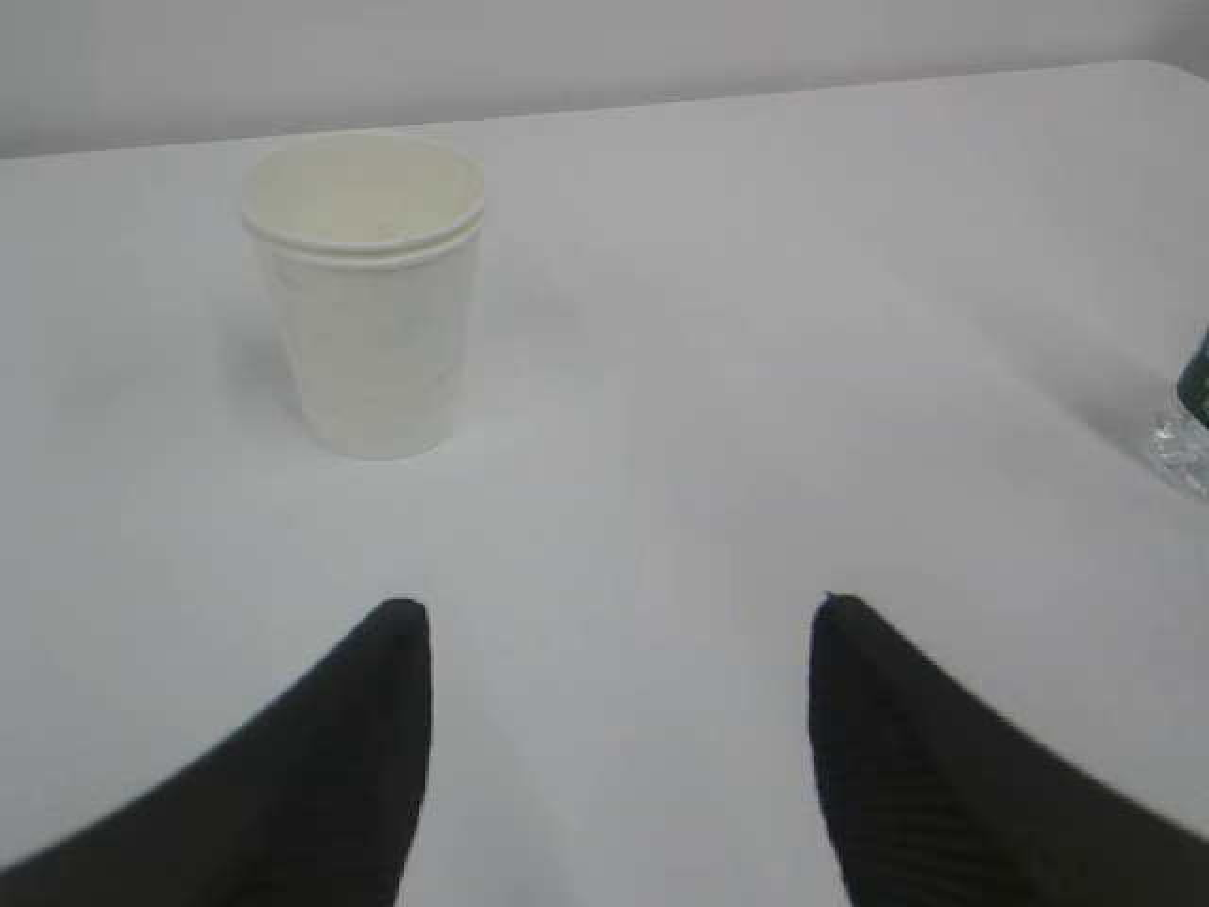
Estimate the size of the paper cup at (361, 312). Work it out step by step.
Real size: about 10.4 cm
Edge pixels: (361, 133), (361, 458)
Size in the image = 458 - 133 = 325 px
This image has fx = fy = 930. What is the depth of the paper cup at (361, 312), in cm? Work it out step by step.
Depth = focal length * real size / size in the image = 930 * 10.4 / 325 = 29.8 cm
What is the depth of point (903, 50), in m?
0.64
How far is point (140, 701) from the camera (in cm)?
23.6
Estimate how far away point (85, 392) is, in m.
0.32
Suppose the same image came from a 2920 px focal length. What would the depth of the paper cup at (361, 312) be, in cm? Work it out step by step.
Depth = focal length * real size / size in the image = 2920 * 10.4 / 325 = 93.4 cm
